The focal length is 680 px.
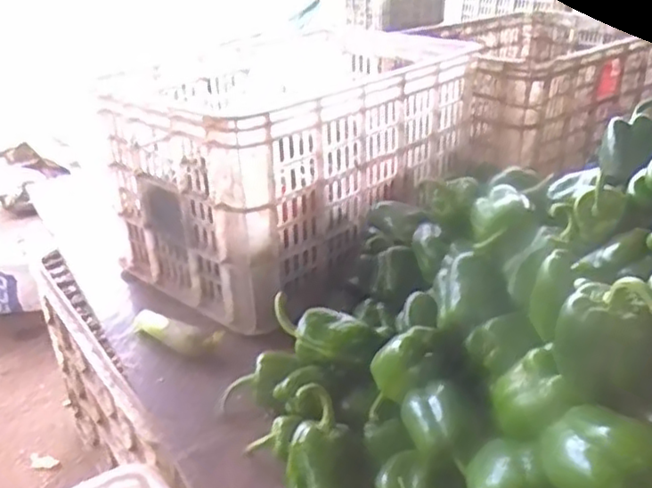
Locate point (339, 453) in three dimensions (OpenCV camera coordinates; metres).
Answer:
(0.013, 0.198, 0.639)

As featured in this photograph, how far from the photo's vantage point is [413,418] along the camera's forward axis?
60.4 centimetres

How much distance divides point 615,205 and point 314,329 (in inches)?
12.42

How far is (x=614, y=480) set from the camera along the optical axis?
0.428 meters

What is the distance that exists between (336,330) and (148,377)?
27.3cm

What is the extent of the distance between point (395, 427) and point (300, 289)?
0.302 meters

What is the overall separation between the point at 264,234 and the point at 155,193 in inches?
7.95

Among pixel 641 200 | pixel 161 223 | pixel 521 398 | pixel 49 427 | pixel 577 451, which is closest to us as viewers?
pixel 577 451

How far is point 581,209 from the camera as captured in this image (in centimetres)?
61.3

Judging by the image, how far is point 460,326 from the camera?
65.2 centimetres

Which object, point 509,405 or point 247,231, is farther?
point 247,231

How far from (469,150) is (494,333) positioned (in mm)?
685

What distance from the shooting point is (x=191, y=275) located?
0.954 metres

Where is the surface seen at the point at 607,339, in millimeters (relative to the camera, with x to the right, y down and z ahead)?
(194, 66, 468)

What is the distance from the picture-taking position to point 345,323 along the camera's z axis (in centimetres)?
71.5

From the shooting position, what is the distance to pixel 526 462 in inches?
19.88

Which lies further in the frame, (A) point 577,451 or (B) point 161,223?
(B) point 161,223

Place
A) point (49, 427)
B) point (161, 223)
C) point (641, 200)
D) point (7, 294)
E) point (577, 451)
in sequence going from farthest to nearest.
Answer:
point (7, 294) → point (49, 427) → point (161, 223) → point (641, 200) → point (577, 451)

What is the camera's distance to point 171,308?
1017mm

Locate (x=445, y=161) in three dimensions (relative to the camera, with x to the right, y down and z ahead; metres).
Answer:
(0.199, -0.137, 1.124)

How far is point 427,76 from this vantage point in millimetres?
1005

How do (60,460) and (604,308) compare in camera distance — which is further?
(60,460)

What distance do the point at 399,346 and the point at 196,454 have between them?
0.254 meters
